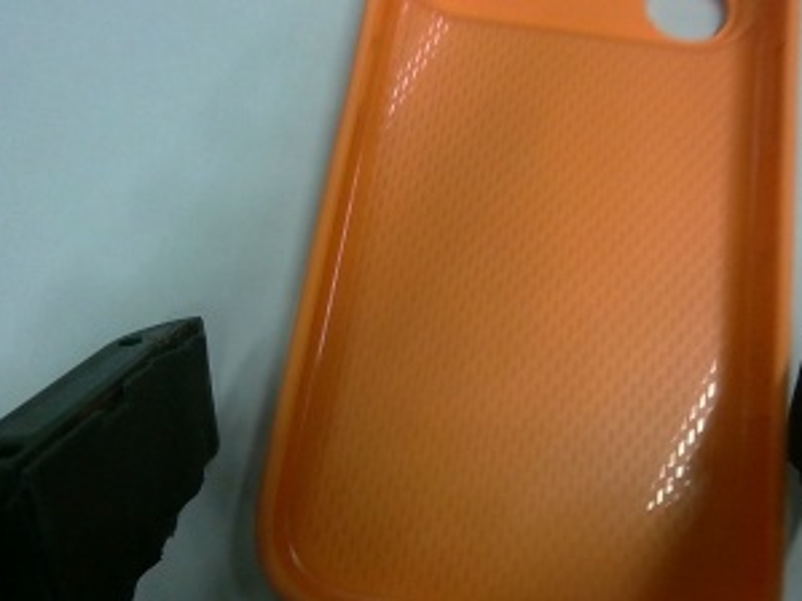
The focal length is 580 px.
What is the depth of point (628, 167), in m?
0.106
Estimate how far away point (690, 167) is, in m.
0.106
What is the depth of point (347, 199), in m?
0.102
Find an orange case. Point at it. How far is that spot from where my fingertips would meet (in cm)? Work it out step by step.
Where the fingertips would meet: at (495, 361), depth ≈ 11.4 cm
Orange case: at (548, 334), depth ≈ 9.8 cm
Ahead = object depth - fingertip depth = 9.8 - 11.4 = -1.6 cm
Right of the fingertips ≈ 0.8 cm
Down from the fingertips ≈ -0.6 cm
Total distance = √(ahead² + right² + down²) = √((-1.6)² + 0.8² + (-0.6)²) = 1.9 cm
